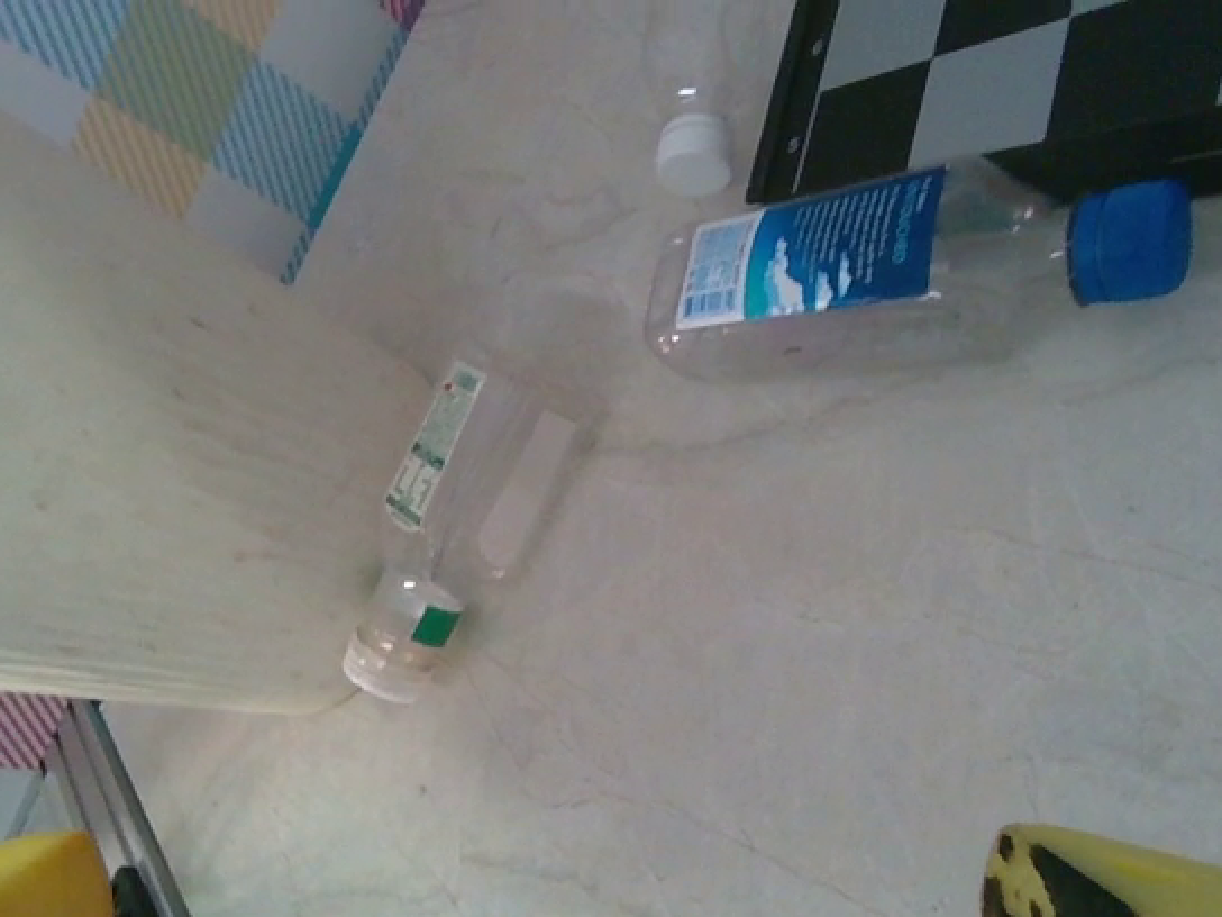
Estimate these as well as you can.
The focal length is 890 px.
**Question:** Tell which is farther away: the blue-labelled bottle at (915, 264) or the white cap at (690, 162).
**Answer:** the white cap

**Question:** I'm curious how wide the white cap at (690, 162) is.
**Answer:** about 29 millimetres

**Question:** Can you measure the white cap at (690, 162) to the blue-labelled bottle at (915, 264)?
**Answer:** about 137 millimetres

